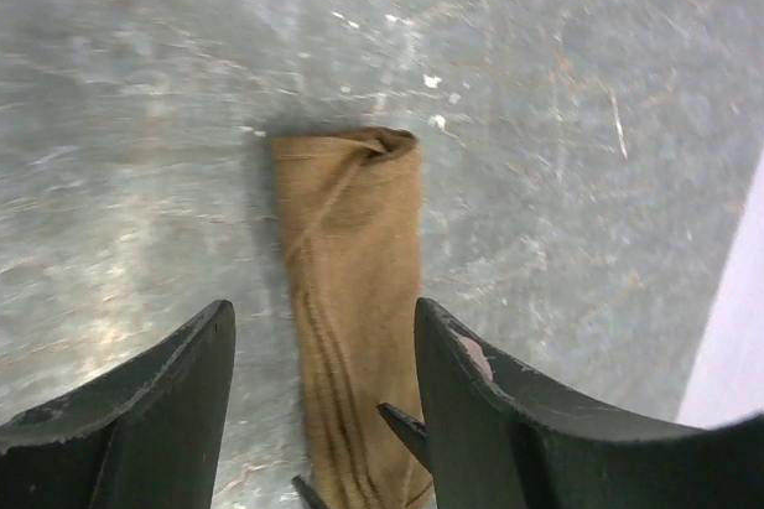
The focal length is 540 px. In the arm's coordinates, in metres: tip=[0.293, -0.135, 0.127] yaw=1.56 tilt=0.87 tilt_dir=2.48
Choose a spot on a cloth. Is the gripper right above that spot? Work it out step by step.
Cloth: pixel (348, 172)
Going straight down, the gripper lands at: (169, 239)
Gap right in the image ≈ 0.081 m
Gap up in the image ≈ 0.028 m
Image right, in the arm's axes = (cos(yaw), sin(yaw)) = (cos(1.56), sin(1.56)) = (0.011, 1.000)
Image up, in the arm's axes = (-sin(yaw), cos(yaw)) = (-1.000, 0.011)
Move = gap right · image right + gap up · image up = 0.081 · (0.011, 1.000) + 0.028 · (-1.000, 0.011) = (-0.027, 0.081) m
New position = tip + move = (0.293, -0.135) + (-0.027, 0.081) = (0.266, -0.054) m
Length of the move = √((-0.027)² + 0.081²) = 0.085 m
Lined up (within 0.02 m)? 0.085 ≥ 0.02, so no
